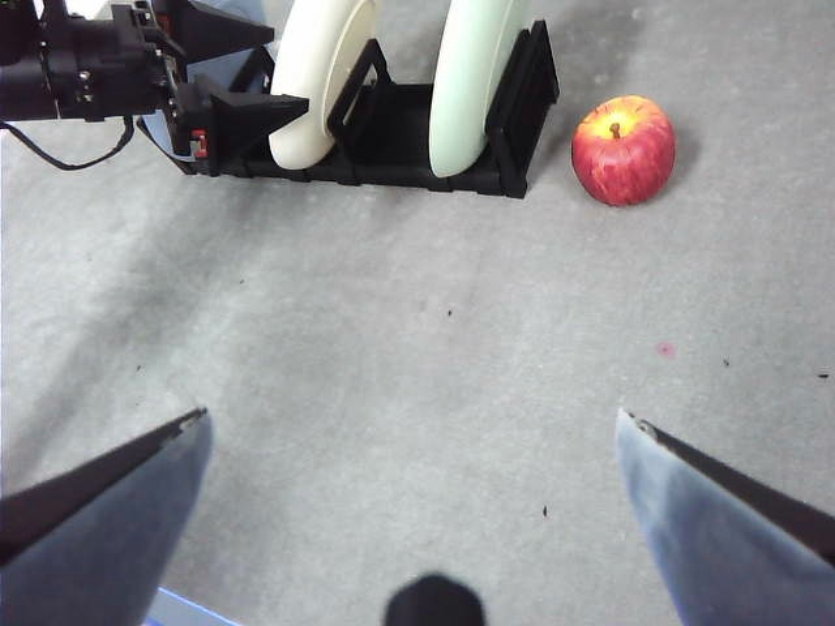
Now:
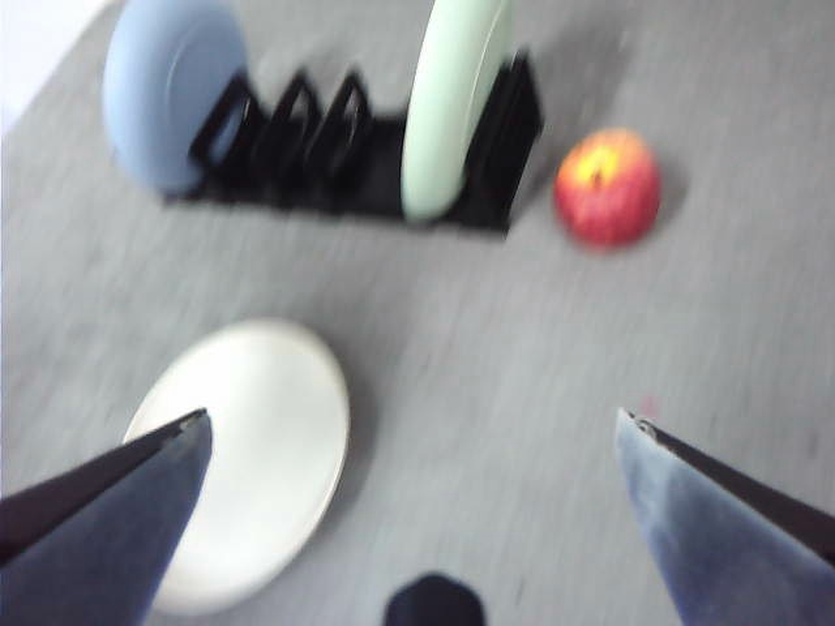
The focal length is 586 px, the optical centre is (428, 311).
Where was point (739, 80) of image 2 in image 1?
[748, 48]
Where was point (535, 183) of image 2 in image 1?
[553, 142]
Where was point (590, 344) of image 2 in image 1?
[606, 295]
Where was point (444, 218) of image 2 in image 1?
[465, 174]
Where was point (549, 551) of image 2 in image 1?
[569, 483]
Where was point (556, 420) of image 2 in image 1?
[574, 365]
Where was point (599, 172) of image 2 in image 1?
[617, 129]
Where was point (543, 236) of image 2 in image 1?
[560, 196]
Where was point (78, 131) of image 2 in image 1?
hidden
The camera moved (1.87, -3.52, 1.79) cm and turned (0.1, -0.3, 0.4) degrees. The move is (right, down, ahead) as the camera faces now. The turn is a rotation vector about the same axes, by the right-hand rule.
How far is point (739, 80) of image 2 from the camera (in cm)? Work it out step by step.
Same point in image 1: (748, 48)
Lens distortion: small
With the camera's turn undone = (748, 48) rotated by (-0.1, 0.3, -0.4) degrees = (750, 46)
Shift in y = 46 - 80 = -34 px
Pixels from centre = 46 - 311 = -265 px
Depth = (focal length * move down - pixels from centre * move ahead) / shift = (586 * (-3.52) - (-265) * 1.79) / (-34) = (-2062.72 - (-474.35)) / (-34) = -1588.37 / (-34) = 46.7 cm
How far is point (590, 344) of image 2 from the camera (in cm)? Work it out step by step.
Same point in image 1: (606, 295)
Lens distortion: small
With the camera's turn undone = (606, 295) rotated by (-0.1, 0.3, -0.4) degrees = (609, 295)
Shift in y = 295 - 344 = -49 px
Pixels from centre = 295 - 311 = -16 px
Depth = (focal length * move down - pixels from centre * move ahead) / shift = (586 * (-3.52) - (-16) * 1.79) / (-49) = (-2062.72 - (-28.64)) / (-49) = -2034.08 / (-49) = 41.5 cm
